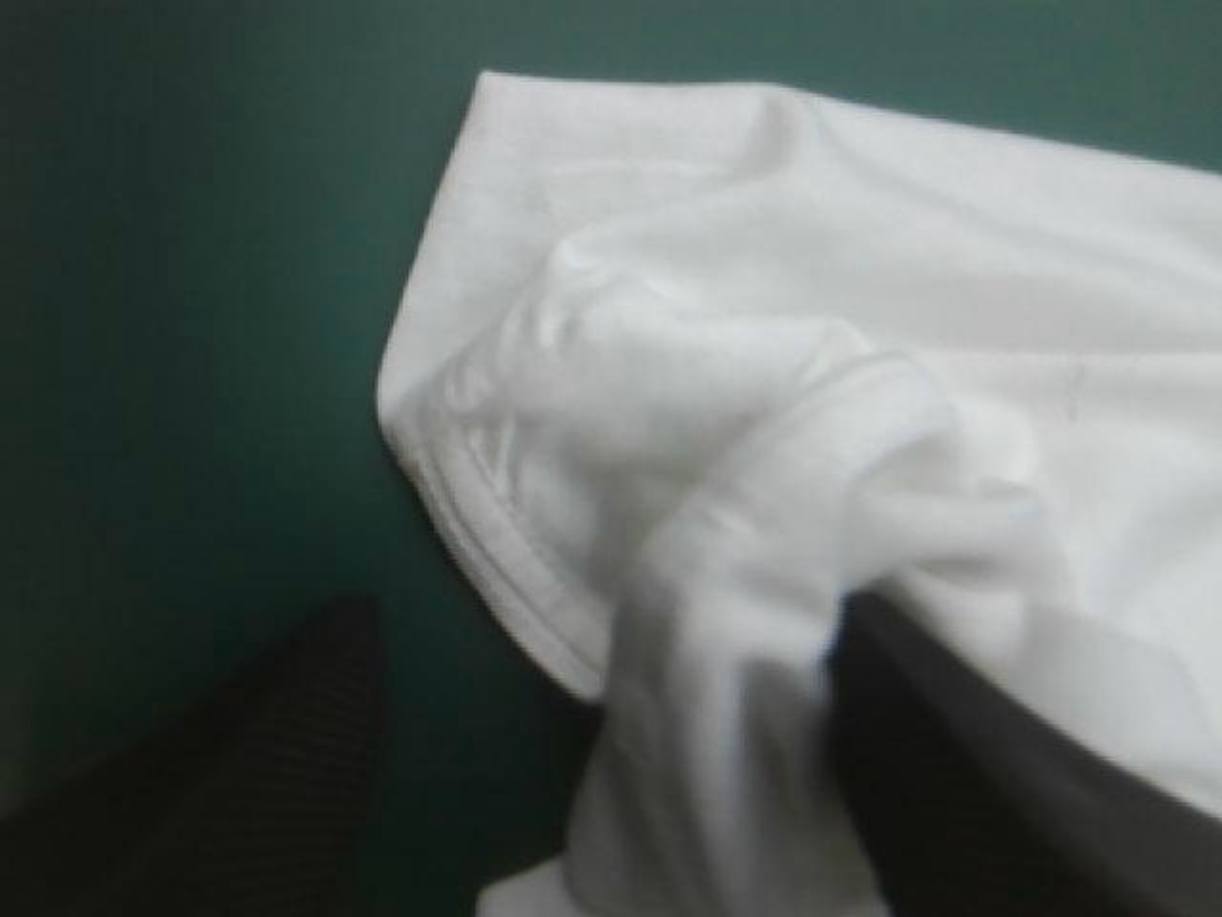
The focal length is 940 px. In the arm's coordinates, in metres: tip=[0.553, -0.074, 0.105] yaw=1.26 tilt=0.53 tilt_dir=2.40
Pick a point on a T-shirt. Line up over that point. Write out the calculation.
T-shirt: at (764, 342)
Where the gripper would land: (608, 655)
Error right in the picture ≈ 0.022 m
Error up in the picture ≈ 0.041 m
Picture right, in the arm's axes = (cos(yaw), sin(yaw)) = (cos(1.26), sin(1.26)) = (0.306, 0.952)
Picture up, in the arm's axes = (-sin(yaw), cos(yaw)) = (-0.952, 0.306)
Move = error right * picture right + error up * picture up = 0.022 * (0.306, 0.952) + 0.041 * (-0.952, 0.306) = (-0.032, 0.033) m
Target = tip + move = (0.553, -0.074) + (-0.032, 0.033) = (0.521, -0.041) m
Distance to move = sqrt((-0.032)^2 + 0.033^2) = 0.046 m
Lined up before the move (within 0.02 m)? 0.046 >= 0.02, so no
